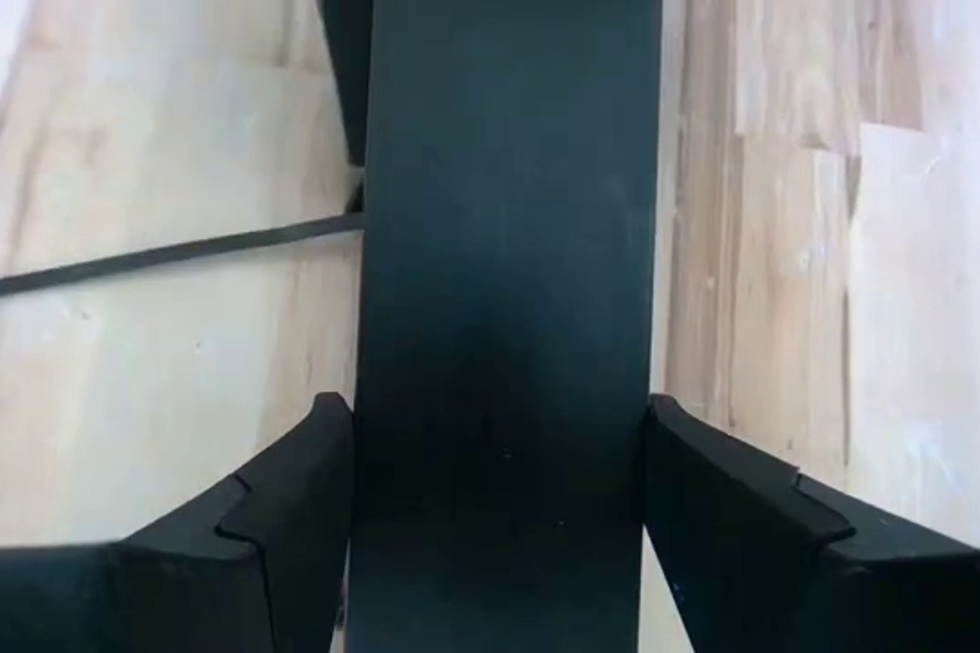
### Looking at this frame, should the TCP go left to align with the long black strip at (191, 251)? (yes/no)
Yes

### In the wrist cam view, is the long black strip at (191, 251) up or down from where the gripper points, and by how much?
Up by 19 mm

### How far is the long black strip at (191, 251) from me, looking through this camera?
Around 163 mm

